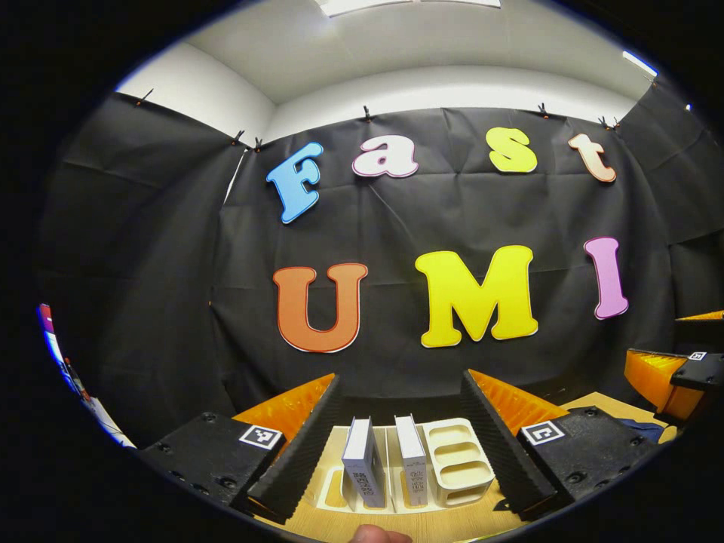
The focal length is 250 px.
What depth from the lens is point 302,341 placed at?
25.37 inches

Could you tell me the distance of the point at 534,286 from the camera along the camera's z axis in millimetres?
532

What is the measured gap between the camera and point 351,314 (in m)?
0.63

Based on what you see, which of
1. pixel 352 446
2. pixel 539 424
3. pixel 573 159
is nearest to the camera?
pixel 539 424

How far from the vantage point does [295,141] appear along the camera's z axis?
2.642ft

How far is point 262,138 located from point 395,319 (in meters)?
1.07

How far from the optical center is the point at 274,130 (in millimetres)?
897

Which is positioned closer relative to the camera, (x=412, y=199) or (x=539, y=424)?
(x=539, y=424)

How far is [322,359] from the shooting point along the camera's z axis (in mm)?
623

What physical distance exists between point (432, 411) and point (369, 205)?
70.4 centimetres

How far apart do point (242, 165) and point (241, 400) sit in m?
1.02

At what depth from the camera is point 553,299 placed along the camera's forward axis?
510mm

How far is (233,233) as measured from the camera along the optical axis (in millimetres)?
745

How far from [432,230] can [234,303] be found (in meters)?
0.67

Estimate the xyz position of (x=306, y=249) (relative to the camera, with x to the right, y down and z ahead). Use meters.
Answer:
(-0.169, -0.075, 0.704)

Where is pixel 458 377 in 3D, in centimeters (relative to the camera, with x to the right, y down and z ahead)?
(24.7, 32.6, 54.5)

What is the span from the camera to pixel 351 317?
2.064 feet

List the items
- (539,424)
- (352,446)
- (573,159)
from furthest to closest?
1. (573,159)
2. (352,446)
3. (539,424)

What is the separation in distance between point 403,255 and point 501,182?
1.347 feet

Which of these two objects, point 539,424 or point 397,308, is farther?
point 397,308

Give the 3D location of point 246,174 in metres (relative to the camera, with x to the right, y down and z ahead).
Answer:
(-0.486, -0.435, 0.813)

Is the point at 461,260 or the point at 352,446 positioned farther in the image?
the point at 461,260

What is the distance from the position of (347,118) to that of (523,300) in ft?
3.28
